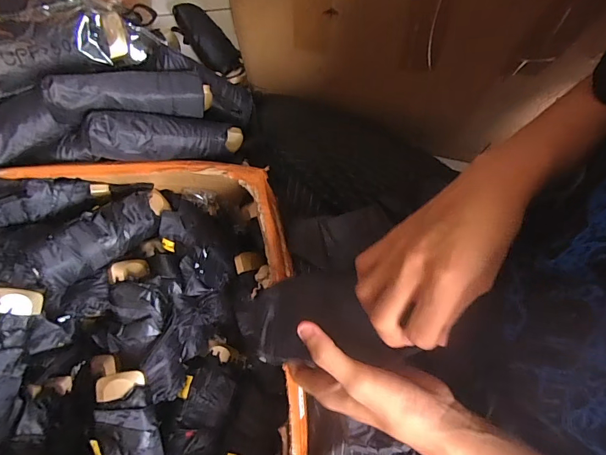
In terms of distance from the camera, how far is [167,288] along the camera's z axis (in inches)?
19.72

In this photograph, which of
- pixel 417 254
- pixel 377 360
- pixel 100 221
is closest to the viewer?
pixel 417 254

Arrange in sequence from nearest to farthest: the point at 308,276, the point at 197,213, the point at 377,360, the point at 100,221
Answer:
the point at 377,360
the point at 308,276
the point at 100,221
the point at 197,213

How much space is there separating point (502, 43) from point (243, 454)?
1.726ft

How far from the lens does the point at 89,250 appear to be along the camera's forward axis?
1.452 feet

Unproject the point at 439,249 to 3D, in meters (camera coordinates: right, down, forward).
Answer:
(0.087, 0.014, 0.247)

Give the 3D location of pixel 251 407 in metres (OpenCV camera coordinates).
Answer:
(-0.062, 0.218, 0.471)

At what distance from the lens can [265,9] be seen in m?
0.435

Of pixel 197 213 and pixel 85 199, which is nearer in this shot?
pixel 85 199

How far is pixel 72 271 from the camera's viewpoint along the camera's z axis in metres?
0.437

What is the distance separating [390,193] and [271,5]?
26.2 centimetres

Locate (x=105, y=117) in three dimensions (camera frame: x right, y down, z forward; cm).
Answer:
(-19.9, -11.1, 39.3)

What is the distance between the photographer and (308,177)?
0.515 meters

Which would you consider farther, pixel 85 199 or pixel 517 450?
pixel 85 199

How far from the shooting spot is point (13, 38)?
0.414m

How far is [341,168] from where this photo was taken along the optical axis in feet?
1.701

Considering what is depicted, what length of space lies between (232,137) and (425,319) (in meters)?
0.336

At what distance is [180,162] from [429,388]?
34.6 centimetres

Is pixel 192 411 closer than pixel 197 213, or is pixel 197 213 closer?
pixel 192 411

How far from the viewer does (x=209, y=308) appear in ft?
1.686

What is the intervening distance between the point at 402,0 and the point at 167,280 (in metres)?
0.415

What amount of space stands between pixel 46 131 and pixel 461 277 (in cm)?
47.0

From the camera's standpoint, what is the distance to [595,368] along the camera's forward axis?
0.874 ft
